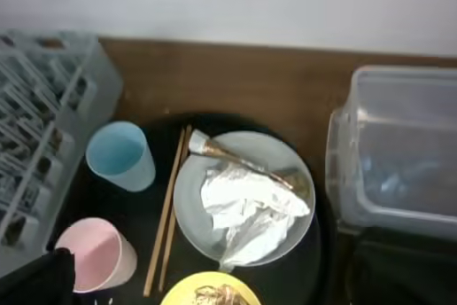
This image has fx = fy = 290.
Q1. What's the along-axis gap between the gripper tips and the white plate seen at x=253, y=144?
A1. That'd be 32.2 cm.

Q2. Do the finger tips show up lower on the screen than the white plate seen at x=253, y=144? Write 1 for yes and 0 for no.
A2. 1.

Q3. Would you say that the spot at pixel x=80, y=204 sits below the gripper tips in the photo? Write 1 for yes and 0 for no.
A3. 0.

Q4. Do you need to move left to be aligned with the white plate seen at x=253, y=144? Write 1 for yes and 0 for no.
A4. 0

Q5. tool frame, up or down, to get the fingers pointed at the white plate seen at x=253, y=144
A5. It's down.

